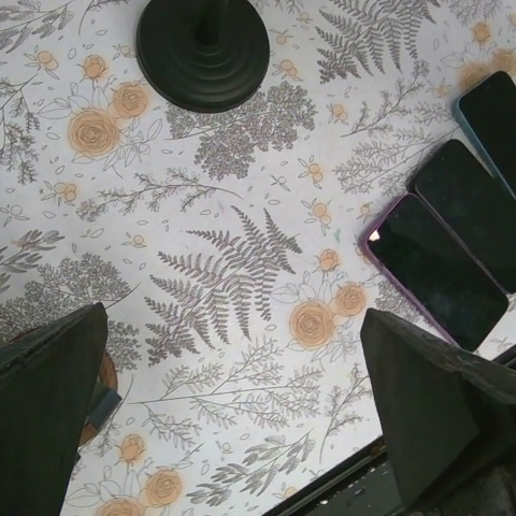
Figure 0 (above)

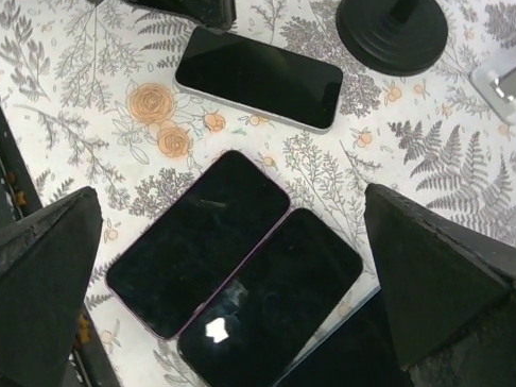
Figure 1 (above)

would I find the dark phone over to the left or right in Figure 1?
Left.

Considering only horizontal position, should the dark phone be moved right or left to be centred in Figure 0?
Left.

